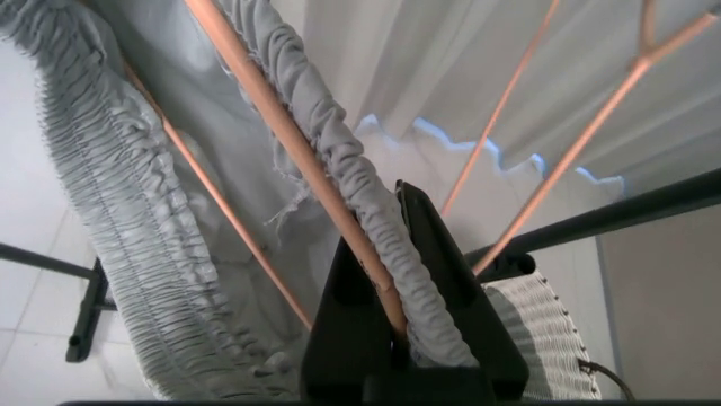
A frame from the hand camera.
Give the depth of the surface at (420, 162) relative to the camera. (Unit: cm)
129 cm
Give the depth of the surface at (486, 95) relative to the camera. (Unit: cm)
108 cm
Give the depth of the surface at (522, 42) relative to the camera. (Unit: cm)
88 cm
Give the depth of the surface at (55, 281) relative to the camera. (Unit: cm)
93 cm
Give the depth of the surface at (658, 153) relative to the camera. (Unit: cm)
124 cm
